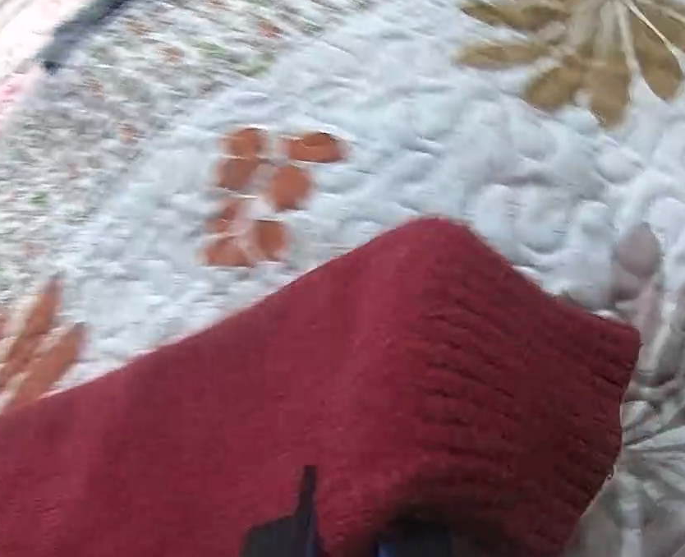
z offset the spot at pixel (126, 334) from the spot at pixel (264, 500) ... 8 cm.
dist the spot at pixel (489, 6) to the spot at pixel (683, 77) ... 11 cm.
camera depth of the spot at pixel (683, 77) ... 17 cm.
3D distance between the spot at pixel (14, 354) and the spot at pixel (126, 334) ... 8 cm.
